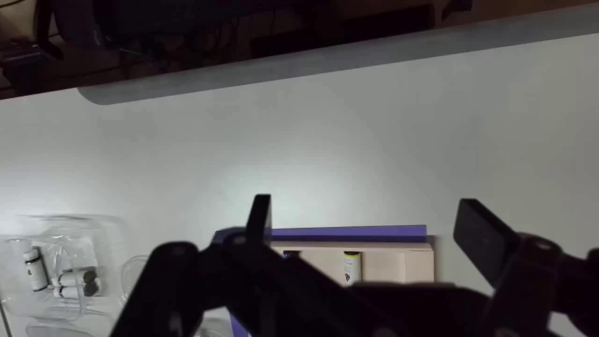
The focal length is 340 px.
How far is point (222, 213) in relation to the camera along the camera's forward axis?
554 mm

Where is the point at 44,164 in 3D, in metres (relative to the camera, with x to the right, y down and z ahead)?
(-0.461, -0.009, 0.615)

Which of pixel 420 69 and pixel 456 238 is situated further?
pixel 420 69

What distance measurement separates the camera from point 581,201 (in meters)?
0.44

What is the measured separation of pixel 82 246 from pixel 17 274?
0.18 metres

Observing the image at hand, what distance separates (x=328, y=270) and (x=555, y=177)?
1.082ft

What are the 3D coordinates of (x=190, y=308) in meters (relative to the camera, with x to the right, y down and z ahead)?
(-0.035, 0.043, 0.107)

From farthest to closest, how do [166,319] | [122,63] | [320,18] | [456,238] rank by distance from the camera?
[122,63] > [320,18] > [456,238] > [166,319]

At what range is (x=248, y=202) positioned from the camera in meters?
0.54

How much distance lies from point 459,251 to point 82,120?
630 mm

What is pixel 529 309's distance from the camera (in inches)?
3.09

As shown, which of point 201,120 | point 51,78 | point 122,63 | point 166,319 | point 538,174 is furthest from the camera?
point 51,78

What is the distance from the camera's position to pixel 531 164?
44.2cm

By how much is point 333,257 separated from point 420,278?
12.6 centimetres

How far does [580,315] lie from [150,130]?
0.56m

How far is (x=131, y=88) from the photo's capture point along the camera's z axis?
546mm

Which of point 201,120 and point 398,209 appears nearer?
point 398,209

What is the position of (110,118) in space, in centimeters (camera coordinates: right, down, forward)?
(-31.4, -8.5, 56.4)

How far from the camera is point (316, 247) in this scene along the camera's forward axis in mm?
506

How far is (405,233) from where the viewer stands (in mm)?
494

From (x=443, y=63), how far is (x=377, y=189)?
0.19 metres

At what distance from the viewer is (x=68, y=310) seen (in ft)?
2.21

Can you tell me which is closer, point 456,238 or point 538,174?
point 456,238
